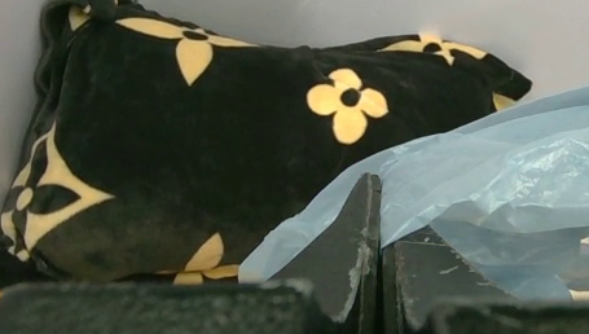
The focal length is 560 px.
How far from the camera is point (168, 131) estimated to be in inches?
23.93

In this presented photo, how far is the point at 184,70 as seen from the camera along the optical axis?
0.640m

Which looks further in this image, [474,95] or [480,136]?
[474,95]

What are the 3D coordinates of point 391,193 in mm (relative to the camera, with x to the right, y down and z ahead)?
(22, 6, 126)

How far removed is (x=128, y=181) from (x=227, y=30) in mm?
346

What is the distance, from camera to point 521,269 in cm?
12.6

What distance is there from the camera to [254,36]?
85.8cm

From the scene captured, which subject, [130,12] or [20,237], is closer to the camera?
[20,237]

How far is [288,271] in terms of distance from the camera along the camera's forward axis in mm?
86

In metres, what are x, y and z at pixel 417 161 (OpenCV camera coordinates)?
(0.030, -0.001, 0.136)

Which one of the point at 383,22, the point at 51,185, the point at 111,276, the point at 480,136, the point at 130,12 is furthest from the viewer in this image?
the point at 383,22

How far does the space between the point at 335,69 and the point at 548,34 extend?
0.366 meters

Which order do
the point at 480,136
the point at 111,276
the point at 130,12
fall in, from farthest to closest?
the point at 130,12
the point at 111,276
the point at 480,136

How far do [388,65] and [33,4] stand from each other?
1.355ft

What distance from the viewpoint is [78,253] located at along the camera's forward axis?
0.603 meters

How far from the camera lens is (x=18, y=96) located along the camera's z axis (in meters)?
0.609

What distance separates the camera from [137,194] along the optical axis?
0.597 meters

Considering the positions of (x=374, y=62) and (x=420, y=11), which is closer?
(x=374, y=62)

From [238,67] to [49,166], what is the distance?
0.216 metres

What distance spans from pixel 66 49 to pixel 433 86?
1.436 feet

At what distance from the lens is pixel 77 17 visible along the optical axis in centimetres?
65.1

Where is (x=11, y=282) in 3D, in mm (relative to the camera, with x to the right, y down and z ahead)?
(-265, 108, 591)

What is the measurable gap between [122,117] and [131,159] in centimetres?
4.5
